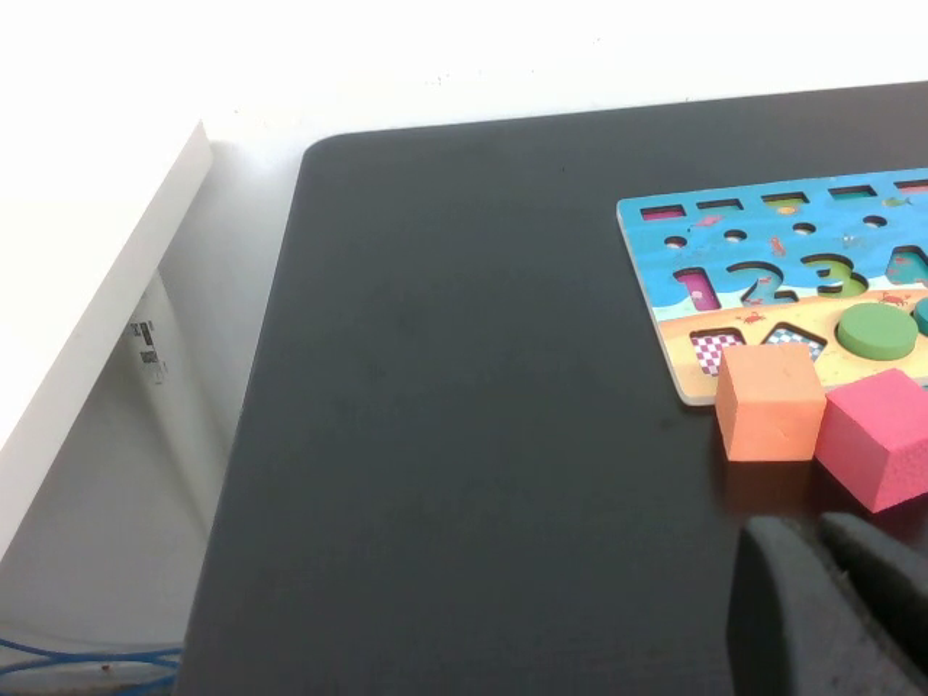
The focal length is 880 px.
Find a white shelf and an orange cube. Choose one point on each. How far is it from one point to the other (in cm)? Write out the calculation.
White shelf: pixel (103, 289), depth ≈ 45.3 cm
Orange cube: pixel (769, 406), depth ≈ 35.2 cm
Offset across the image ≈ 31.0 cm
Depth offset = 45.3 - 35.2 = 10.1 cm
Distance = √(offset across the image² + depth offset²) = √(31.0² + 10.1²) = 32.6 cm
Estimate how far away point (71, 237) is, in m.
0.49
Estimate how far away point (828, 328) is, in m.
0.43
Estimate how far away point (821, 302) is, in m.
0.44
